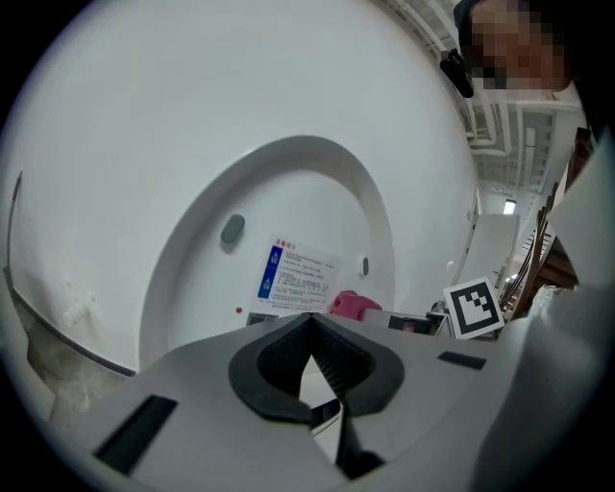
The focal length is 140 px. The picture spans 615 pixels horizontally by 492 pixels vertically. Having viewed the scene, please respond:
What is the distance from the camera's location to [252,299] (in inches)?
7.55

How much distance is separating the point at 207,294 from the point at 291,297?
0.124m

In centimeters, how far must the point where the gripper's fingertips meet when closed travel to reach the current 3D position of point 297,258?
12.2

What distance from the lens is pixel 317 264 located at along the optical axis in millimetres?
247

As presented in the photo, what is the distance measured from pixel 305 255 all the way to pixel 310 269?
0.028 m

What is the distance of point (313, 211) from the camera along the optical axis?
0.234 m

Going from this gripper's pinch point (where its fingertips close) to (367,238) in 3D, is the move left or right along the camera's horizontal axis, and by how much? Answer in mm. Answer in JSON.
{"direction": "right", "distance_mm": 126}

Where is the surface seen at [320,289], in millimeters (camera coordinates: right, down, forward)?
(24, 80, 254)

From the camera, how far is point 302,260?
231 mm

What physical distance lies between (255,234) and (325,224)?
0.395 feet

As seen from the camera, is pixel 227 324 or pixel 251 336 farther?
pixel 227 324

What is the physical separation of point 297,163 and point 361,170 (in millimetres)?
119

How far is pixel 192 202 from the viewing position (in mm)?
102

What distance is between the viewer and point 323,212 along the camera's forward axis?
24.5 centimetres

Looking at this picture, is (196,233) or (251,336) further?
(196,233)

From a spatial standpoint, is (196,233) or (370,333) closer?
(370,333)

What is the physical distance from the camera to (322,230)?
24.6 centimetres

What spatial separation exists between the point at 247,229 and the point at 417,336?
19.6 cm

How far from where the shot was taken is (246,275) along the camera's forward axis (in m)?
0.185

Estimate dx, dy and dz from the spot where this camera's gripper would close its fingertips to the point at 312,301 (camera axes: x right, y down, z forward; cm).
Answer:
(0.2, 4.6, 13.9)

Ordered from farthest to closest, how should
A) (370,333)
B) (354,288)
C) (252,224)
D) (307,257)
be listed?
(354,288) > (307,257) > (252,224) > (370,333)

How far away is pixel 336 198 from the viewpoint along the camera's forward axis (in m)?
0.258

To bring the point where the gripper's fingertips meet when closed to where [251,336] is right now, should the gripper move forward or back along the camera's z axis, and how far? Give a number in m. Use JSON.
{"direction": "back", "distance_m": 0.037}

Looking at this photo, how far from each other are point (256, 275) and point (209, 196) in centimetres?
11.6

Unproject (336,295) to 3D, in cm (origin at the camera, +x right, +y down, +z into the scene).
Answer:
(5.8, 10.0, 27.6)

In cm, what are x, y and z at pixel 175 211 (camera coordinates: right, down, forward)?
(-17.1, -4.4, 14.7)

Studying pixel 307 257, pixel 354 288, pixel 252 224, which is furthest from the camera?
pixel 354 288
